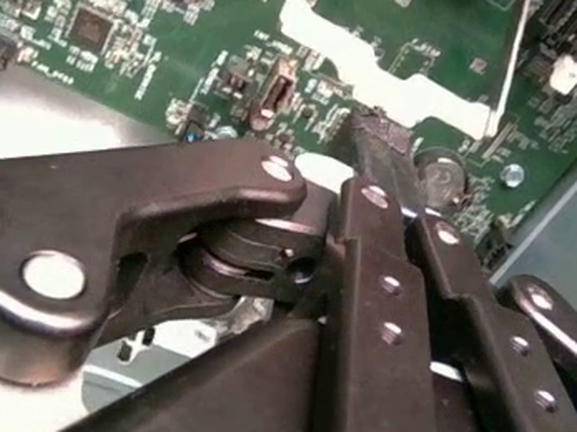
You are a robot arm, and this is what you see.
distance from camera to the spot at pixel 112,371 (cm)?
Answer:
It's 16.8 centimeters away.
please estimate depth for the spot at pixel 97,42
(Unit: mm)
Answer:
The depth is 205 millimeters.
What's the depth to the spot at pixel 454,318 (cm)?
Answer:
10.4 centimeters, roughly.
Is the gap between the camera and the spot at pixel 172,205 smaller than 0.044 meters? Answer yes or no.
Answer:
no
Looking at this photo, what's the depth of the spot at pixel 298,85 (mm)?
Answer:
The depth is 213 millimeters.
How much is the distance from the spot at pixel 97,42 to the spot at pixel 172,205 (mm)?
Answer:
Best guess: 131 millimeters.
